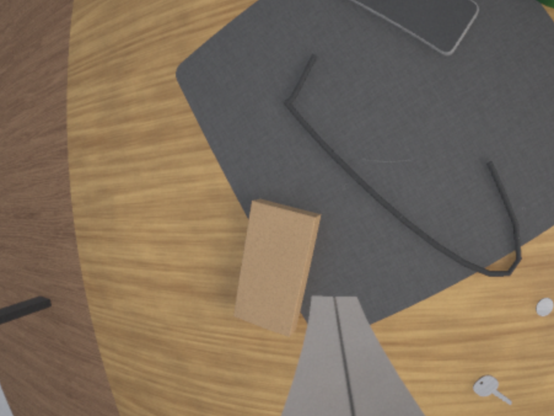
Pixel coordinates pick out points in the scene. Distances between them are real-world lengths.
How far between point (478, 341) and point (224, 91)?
1.280 ft

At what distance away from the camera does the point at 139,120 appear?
435 mm

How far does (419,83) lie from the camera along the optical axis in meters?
0.304

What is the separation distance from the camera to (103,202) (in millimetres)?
479

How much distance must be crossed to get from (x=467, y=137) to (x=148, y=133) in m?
0.375

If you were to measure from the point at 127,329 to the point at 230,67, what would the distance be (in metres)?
0.409

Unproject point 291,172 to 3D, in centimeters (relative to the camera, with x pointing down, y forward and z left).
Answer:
(-3.6, 36.4, -1.5)

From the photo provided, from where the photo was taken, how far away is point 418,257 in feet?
1.068

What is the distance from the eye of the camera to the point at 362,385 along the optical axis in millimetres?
59

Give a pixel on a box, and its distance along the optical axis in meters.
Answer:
(275,265), 0.360 meters

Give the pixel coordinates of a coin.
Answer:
[544,307]

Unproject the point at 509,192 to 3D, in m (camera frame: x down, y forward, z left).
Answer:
(-0.011, 0.284, -0.219)

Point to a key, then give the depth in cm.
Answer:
[489, 388], 30.6 cm

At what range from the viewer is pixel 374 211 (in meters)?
0.337

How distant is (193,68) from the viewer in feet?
1.294

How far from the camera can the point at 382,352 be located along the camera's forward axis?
0.068m
